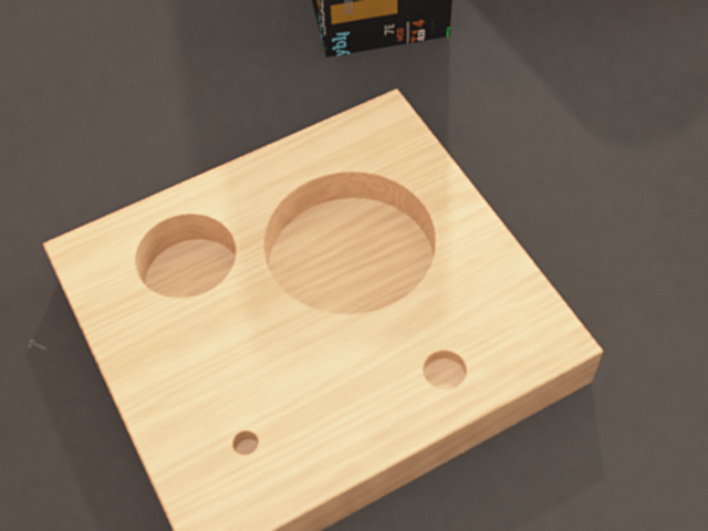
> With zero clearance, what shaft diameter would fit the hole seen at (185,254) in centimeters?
3.1 cm
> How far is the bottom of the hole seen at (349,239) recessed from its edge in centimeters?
1.4 cm
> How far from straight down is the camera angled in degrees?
33 degrees
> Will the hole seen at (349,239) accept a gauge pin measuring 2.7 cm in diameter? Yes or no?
Yes
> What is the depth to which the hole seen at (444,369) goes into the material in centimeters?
0.5 cm
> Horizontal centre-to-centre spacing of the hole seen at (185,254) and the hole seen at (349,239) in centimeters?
5.1 cm
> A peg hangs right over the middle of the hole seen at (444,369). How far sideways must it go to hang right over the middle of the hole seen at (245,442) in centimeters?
5.9 cm
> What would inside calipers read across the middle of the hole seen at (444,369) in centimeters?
1.3 cm
